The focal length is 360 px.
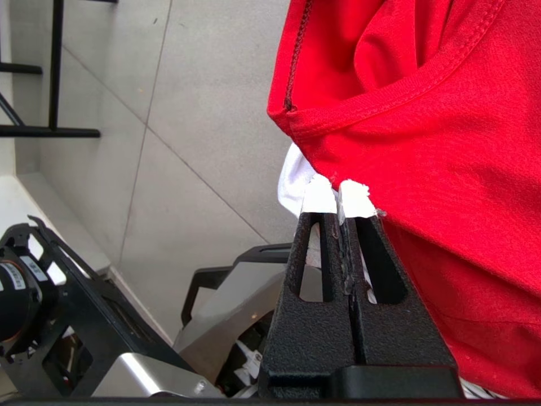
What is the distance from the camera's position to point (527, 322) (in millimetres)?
130

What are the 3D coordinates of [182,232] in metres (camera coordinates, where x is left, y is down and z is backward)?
(0.243, 0.082, -1.037)

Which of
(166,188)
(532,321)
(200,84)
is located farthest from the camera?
(166,188)

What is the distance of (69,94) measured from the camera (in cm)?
124.7

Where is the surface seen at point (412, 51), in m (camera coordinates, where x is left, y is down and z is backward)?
(-0.065, -0.069, -0.161)

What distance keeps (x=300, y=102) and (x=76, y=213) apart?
5.099 ft

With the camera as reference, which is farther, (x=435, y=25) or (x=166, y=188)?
(x=166, y=188)

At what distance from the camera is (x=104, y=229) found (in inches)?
54.68

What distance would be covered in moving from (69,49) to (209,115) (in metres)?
0.64

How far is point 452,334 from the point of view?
0.17m

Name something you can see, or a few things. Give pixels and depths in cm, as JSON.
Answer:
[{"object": "red cloth", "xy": [505, 198], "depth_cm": 12.7}]

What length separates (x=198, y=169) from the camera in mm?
915

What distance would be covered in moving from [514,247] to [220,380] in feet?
2.02

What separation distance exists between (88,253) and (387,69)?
4.911 ft

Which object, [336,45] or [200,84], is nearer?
[336,45]

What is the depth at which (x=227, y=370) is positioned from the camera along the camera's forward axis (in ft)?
2.05

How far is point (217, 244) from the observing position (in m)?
0.94

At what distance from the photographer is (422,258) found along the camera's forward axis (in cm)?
15.2
